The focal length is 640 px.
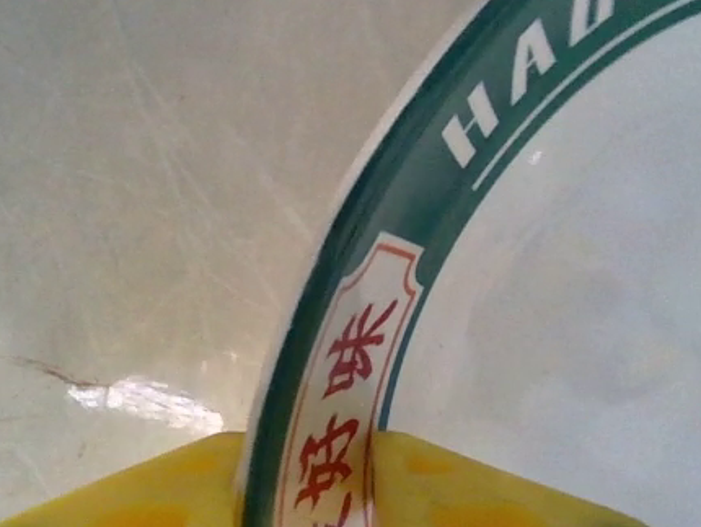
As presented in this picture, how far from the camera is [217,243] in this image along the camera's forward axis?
10.3 cm

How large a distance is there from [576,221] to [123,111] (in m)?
0.078

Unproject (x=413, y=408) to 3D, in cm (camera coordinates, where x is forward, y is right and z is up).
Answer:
(11.2, 1.1, -2.5)

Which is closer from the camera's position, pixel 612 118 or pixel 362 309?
pixel 362 309

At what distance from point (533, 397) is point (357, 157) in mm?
59

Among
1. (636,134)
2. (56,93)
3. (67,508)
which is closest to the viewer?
(67,508)

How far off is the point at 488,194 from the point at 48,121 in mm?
66

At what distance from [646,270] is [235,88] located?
0.083 meters

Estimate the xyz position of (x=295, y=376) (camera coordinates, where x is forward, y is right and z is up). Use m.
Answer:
(0.079, -0.007, -0.014)

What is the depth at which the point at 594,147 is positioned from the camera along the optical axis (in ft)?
0.355

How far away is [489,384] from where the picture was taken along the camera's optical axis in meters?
0.122

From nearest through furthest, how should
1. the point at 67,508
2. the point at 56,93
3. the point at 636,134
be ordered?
the point at 67,508 < the point at 56,93 < the point at 636,134

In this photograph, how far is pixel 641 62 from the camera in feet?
0.334

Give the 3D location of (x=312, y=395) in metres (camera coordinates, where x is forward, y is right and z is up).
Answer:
(0.082, -0.005, -0.017)

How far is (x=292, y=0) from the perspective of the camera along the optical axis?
94mm

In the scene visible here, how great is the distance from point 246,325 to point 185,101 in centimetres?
3.9

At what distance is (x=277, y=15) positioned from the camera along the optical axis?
0.094 meters

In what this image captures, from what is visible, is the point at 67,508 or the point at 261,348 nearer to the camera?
the point at 67,508

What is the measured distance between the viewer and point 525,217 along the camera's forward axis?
10.9 centimetres

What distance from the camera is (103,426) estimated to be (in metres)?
0.109

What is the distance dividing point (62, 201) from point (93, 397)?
0.034 meters

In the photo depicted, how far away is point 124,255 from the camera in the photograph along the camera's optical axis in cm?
10.0

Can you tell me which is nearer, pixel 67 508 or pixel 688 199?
pixel 67 508
